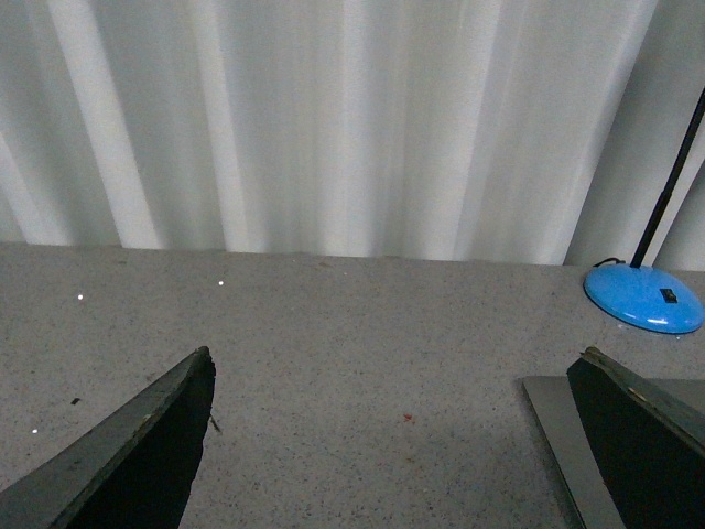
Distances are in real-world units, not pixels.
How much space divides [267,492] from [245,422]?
7.0 cm

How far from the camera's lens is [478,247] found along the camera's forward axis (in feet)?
2.12

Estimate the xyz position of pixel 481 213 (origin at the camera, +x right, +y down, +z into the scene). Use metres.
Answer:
(0.181, -0.081, 0.614)

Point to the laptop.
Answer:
[556, 424]

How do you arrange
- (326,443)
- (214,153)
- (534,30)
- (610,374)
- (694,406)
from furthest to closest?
(214,153) > (534,30) > (694,406) > (326,443) > (610,374)

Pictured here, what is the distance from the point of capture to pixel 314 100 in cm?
53.9

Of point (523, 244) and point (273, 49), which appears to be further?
point (523, 244)

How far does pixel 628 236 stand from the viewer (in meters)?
0.62

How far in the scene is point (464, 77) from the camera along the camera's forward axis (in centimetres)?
50.8

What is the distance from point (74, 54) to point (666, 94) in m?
0.69

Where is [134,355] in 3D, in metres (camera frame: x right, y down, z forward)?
(-0.223, 0.087, 0.448)

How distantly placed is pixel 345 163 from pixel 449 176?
137 mm

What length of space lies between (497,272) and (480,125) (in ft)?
0.69

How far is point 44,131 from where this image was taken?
573 mm

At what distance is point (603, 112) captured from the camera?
0.52 meters

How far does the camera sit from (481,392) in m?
0.42

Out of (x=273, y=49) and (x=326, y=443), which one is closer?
(x=326, y=443)

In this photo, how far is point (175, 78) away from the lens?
0.54m
